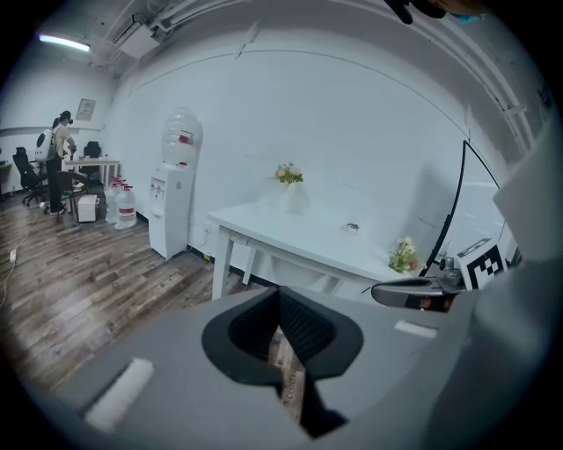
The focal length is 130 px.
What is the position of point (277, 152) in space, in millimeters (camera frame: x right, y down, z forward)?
(-11, -521, 902)

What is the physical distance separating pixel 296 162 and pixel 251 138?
407mm

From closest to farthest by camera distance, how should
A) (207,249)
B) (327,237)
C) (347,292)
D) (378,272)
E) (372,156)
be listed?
(378,272) → (327,237) → (372,156) → (347,292) → (207,249)

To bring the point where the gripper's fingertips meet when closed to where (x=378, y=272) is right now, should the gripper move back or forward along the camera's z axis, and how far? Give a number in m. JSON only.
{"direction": "forward", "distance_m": 0.274}

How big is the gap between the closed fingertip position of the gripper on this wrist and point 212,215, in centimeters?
41.5

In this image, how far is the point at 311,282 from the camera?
1.09 meters

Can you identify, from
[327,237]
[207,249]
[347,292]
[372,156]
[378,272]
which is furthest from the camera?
[207,249]

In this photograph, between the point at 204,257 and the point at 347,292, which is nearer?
the point at 347,292

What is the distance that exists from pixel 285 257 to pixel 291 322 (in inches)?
14.28

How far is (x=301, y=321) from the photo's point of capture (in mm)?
76

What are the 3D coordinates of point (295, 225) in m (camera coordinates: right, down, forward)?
(0.078, 0.011, 0.640)

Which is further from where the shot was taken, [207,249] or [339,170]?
[207,249]

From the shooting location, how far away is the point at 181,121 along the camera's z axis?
761 mm

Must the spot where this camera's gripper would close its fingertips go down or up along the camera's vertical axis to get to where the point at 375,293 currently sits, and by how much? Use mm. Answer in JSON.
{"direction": "down", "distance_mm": 54}

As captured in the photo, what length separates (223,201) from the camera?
1.07 metres

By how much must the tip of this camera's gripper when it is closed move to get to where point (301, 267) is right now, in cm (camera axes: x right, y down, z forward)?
(18.0, 32.4, 96.9)

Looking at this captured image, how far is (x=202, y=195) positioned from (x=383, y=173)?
1500 millimetres

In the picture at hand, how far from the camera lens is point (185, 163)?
0.96 m

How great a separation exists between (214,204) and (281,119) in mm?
893

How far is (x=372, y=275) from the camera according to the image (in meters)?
0.38

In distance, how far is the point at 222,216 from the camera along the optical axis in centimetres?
45.4

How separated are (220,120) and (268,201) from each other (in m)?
0.84

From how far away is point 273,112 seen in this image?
83.2 centimetres

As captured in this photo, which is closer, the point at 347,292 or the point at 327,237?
the point at 327,237

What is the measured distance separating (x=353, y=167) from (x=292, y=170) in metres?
0.46

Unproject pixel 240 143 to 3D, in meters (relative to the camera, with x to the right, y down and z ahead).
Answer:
(-0.305, -0.632, 0.934)

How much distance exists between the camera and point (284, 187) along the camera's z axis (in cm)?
95.3
